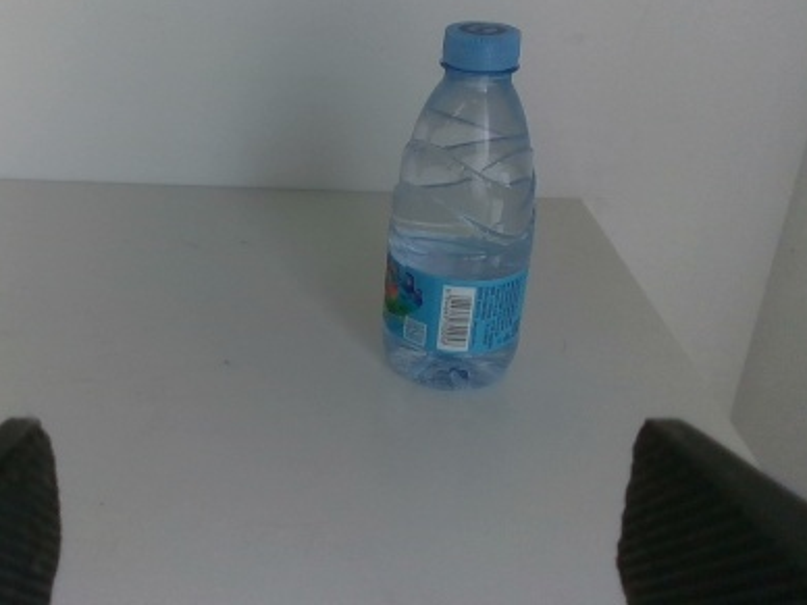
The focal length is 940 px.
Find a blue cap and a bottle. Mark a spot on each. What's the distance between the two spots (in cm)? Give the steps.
Blue cap: at (479, 50), depth ≈ 38.3 cm
Bottle: at (460, 211), depth ≈ 40.8 cm
Offset in the image plane ≈ 6.5 cm
Depth offset = 40.8 − 38.3 = 2.5 cm
Total distance = √(offset in the image plane² + depth offset²) = √(6.5² + 2.5²) = 7.0 cm
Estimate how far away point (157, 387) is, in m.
0.445
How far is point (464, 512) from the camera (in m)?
0.377
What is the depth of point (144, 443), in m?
0.406
